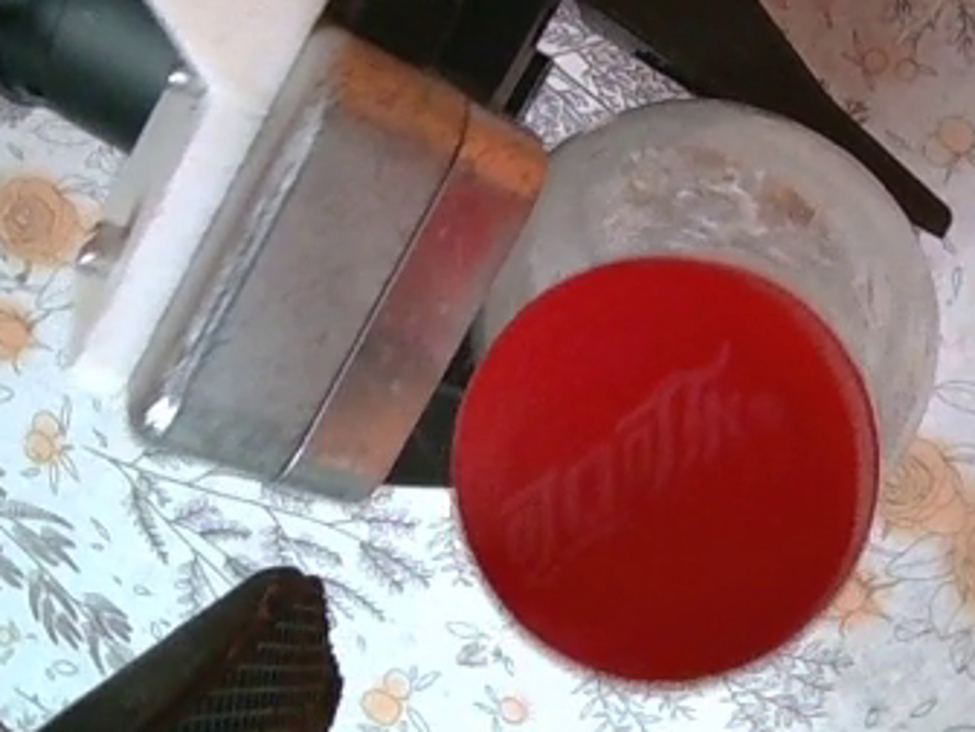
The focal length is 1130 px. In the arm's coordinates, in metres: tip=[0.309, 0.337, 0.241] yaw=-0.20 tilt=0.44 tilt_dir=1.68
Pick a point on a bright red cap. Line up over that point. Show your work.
Bright red cap: at (663, 466)
Going straight down, the gripper lands at: (680, 615)
Error right in the image ≈ 0.002 m
Error up in the image ≈ 0.018 m
Image right, in the arm's axes = (cos(yaw), sin(yaw)) = (cos(-0.20), sin(-0.20)) = (0.980, -0.199)
Image up, in the arm's axes = (-sin(yaw), cos(yaw)) = (0.199, 0.980)
Move = error right · image right + error up · image up = 0.002 · (0.980, -0.199) + 0.018 · (0.199, 0.980) = (0.006, 0.017) m
Goal = tip + move = (0.309, 0.337) + (0.006, 0.017) = (0.315, 0.354) m
Distance to move = √(0.006² + 0.017²) = 0.018 m
Lined up to begin with (within 0.02 m)? 0.018 < 0.02, so yes
